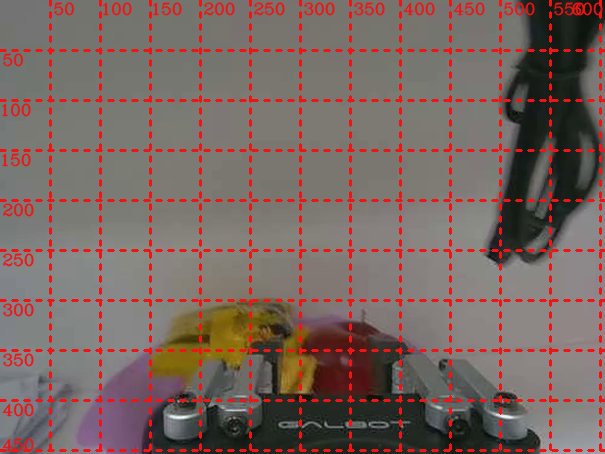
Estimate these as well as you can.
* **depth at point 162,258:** 16.4 inches.
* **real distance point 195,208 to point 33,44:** 6.7 inches.
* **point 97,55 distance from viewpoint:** 14.3 inches.
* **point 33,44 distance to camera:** 14.0 inches.
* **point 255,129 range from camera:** 15.3 inches.
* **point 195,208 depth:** 16.0 inches.
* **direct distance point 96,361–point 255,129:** 10.1 inches.
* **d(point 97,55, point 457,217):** 12.7 inches.
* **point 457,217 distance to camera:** 16.8 inches.
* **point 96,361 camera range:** 17.1 inches.
